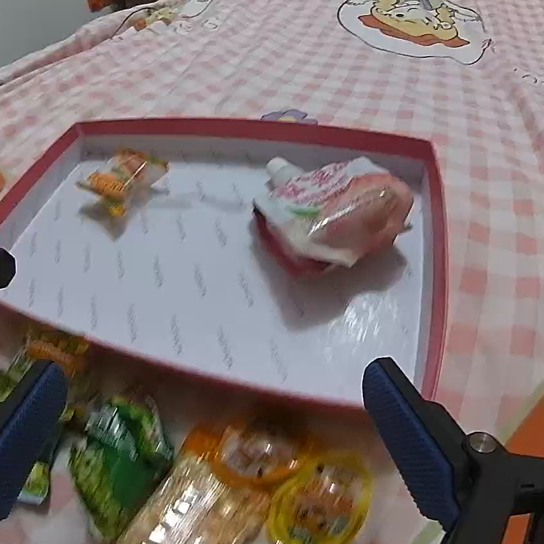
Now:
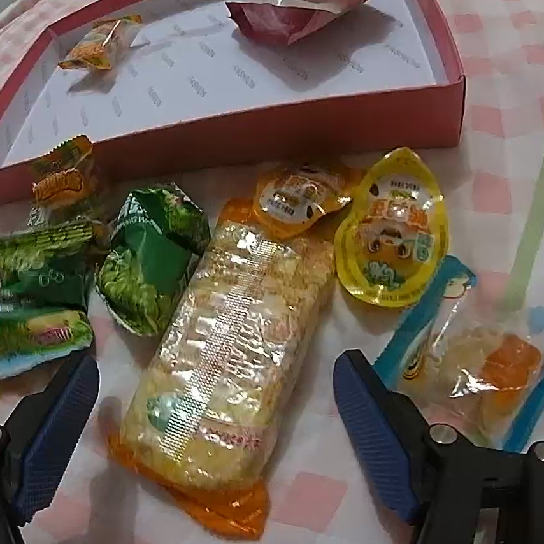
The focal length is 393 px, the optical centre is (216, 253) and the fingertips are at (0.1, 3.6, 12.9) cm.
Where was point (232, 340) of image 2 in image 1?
out of view
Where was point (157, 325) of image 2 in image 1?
[115, 531]
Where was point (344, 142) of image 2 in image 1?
[311, 414]
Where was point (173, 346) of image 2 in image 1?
out of view
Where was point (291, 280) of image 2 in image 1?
[227, 524]
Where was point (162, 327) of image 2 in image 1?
[119, 532]
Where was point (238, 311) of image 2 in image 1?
[180, 537]
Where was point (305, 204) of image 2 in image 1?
[258, 465]
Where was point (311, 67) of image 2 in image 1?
[310, 302]
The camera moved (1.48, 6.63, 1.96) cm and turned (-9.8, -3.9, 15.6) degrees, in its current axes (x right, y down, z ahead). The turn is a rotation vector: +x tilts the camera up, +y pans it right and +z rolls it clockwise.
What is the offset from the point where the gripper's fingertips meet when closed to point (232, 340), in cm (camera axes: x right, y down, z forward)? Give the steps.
Match in image 1: out of view, so can't triangulate
Depth by eye ≈ 10.8 cm
Right of the camera = (x − centre x) × depth ÷ focal length = (232 − 216) × 10.8 ÷ 393 = 0.4 cm
Down from the camera = (y − centre y) × depth ÷ focal length = (340 − 253) × 10.8 ÷ 393 = 2.4 cm
From the fingertips = (right, down, depth) − fingertips = (0.4, 2.4, 10.8) − (0.1, 3.6, 12.9) = (0.3, -1.2, -2.1) cm
Is that point where the fingertips would close? maybe
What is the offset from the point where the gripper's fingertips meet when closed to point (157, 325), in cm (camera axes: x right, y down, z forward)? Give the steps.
Match in image 1: (115, 531)
Lens distortion: too large to triangulate
Depth by eye ≈ 11.6 cm
Right of the camera = (x − centre x) × depth ÷ focal length = (157 − 216) × 11.6 ÷ 393 = -1.7 cm
Down from the camera = (y − centre y) × depth ÷ focal length = (325 − 253) × 11.6 ÷ 393 = 2.1 cm
From the fingertips = (right, down, depth) − fingertips = (-1.7, 2.1, 11.6) − (0.1, 3.6, 12.9) = (-1.8, -1.5, -1.3) cm
Is that point where the fingertips would close? maybe
